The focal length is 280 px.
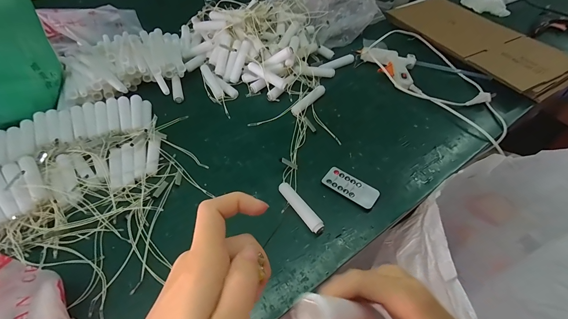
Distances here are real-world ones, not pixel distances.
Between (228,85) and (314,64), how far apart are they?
0.209 metres

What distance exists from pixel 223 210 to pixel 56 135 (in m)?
0.472

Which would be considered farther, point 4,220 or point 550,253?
point 550,253

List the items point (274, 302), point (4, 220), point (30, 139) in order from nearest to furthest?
point (274, 302) < point (4, 220) < point (30, 139)

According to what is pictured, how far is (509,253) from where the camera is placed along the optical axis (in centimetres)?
60.2

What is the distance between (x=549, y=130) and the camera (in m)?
1.098

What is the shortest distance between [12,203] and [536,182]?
0.844 meters

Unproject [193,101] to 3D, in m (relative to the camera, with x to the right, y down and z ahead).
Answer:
(-0.187, -0.121, 0.575)

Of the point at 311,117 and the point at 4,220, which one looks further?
the point at 311,117

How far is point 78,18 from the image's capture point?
67.0cm

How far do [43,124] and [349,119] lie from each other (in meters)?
0.559

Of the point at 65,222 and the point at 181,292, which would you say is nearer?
the point at 181,292

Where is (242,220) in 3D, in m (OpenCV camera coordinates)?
(-0.060, 0.089, 0.401)

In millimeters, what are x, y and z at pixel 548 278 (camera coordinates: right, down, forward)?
(444, 200, 467)

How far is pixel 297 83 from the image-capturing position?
578 mm

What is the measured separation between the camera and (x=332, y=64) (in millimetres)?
624

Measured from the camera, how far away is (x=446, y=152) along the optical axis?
48.1 centimetres

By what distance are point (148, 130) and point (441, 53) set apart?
0.677 meters

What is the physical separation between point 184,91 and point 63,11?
0.387 m

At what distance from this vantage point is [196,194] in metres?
0.431

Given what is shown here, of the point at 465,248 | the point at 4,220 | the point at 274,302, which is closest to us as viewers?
the point at 274,302

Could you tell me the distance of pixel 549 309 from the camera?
17.71 inches

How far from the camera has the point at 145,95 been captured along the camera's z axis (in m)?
0.579
